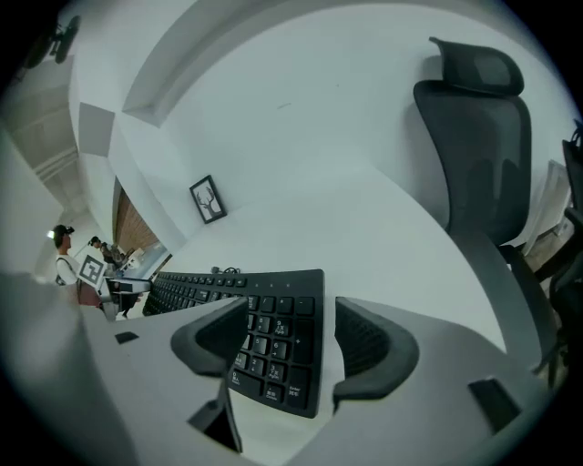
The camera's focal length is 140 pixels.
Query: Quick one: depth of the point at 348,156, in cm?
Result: 39 centimeters
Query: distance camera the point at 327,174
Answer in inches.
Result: 17 inches
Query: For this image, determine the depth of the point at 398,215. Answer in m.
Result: 0.20 meters
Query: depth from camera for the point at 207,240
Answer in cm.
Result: 45 centimeters
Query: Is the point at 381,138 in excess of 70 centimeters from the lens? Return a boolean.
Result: false
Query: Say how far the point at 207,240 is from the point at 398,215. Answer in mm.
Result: 546 millimeters
